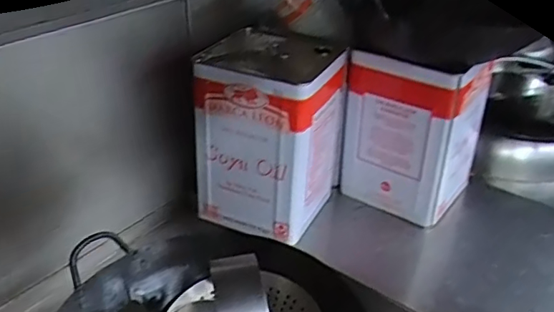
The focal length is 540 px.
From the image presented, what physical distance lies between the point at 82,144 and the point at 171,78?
23.4 centimetres

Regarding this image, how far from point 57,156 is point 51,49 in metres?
0.221

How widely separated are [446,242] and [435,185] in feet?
0.526

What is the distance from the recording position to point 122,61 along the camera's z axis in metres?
1.108

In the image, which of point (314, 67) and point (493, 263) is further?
point (493, 263)

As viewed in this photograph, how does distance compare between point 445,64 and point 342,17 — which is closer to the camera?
point 445,64

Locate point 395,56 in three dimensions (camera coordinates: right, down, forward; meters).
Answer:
(0.250, -0.211, 1.141)

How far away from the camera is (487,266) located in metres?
1.140

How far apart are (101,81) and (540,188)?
1.321m

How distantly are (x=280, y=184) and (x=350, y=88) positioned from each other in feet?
0.906

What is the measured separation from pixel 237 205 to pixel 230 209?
0.022 metres

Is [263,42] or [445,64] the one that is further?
[263,42]

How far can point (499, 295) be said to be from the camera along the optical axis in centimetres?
108.7

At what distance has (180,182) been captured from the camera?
1.199 m

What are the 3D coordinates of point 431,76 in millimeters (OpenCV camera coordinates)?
(306, -156, 1066)

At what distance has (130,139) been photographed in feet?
3.830

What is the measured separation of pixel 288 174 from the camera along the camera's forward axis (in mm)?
1031

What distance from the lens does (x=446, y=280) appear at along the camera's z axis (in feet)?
3.885

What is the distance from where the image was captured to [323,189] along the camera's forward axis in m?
1.216

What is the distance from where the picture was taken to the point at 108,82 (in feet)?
3.675

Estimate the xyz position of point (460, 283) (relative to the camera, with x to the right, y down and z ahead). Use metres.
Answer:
(0.386, 0.269, 1.135)
